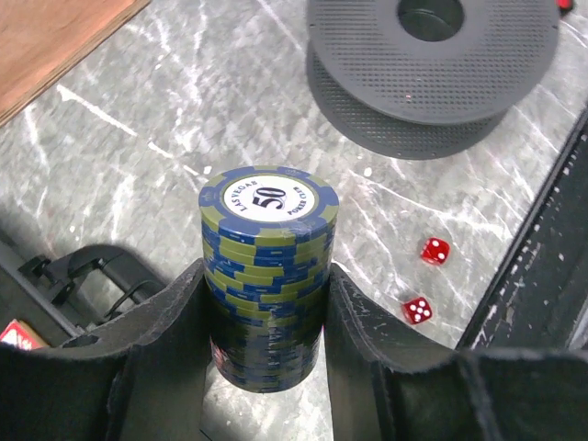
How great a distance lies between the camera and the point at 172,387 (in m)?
0.08

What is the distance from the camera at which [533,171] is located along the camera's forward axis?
0.35m

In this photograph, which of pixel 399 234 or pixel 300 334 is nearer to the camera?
pixel 300 334

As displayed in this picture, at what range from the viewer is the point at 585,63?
0.38 meters

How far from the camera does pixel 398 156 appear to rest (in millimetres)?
350

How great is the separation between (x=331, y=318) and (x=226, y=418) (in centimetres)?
25.1

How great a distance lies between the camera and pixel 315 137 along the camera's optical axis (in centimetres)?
36.1

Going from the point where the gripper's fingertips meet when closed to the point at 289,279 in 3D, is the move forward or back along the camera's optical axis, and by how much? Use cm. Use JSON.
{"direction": "back", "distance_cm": 4.2}

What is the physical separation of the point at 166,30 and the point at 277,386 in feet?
1.25

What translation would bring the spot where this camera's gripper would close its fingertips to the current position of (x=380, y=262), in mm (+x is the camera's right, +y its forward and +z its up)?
(80, 182, -16)

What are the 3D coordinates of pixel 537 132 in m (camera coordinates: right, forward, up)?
(0.221, 0.360, 0.080)

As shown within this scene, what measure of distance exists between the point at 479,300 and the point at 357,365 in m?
0.30

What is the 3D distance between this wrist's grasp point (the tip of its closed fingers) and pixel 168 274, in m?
0.21

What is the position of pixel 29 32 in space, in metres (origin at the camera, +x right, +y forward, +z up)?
(-0.259, 0.382, 0.184)

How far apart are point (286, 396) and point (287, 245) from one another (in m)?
0.24

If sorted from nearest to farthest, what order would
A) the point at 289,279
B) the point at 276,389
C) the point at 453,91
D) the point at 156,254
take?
the point at 289,279
the point at 276,389
the point at 453,91
the point at 156,254

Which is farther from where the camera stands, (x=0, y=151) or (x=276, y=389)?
(x=0, y=151)

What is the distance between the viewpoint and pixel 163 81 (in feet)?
1.24

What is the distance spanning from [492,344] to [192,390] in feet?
0.95

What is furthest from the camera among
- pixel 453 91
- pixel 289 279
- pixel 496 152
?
pixel 496 152

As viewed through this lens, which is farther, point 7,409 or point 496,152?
point 496,152

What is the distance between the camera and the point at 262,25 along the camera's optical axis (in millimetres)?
394

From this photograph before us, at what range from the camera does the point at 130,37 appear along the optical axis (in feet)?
1.29

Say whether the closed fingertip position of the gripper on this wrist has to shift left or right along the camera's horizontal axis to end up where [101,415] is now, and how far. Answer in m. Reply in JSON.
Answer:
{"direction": "left", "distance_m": 0.018}

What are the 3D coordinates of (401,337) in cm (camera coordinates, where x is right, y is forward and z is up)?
(2.1, 7.8, -2.3)

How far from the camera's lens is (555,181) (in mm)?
348

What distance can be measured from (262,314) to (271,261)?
0.064ft
